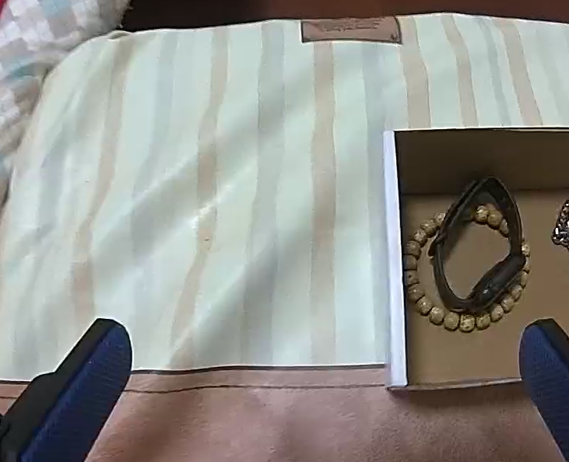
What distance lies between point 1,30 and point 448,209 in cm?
40.9

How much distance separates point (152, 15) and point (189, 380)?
3.180 ft

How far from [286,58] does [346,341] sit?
0.199m

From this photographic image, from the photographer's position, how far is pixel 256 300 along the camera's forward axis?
0.264 metres

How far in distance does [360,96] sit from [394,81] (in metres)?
0.028

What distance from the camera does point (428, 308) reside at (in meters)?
0.251

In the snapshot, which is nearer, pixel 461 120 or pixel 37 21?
pixel 461 120

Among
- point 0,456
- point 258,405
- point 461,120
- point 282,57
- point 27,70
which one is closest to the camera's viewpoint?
point 0,456

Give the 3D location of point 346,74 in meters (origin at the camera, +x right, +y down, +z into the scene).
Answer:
(0.042, -0.108, 0.315)

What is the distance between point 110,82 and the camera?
13.51 inches

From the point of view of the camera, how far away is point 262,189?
11.45 inches

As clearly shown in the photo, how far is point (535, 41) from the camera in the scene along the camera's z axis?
309mm

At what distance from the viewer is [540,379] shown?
0.096 m

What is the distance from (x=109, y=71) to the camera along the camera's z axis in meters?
0.346

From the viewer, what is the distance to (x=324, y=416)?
0.807 feet

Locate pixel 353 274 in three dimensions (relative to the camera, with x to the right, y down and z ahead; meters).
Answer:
(0.039, 0.025, 0.270)

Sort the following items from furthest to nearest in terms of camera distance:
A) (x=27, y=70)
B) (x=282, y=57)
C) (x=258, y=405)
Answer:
(x=27, y=70)
(x=282, y=57)
(x=258, y=405)

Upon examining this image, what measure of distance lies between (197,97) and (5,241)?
0.582 feet

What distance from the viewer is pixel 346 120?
0.301m

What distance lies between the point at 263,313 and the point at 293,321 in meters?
0.017

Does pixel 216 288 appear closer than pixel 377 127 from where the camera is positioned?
Yes

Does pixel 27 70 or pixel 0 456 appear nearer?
pixel 0 456

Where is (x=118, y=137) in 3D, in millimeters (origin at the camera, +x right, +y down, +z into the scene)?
(-120, -65, 324)
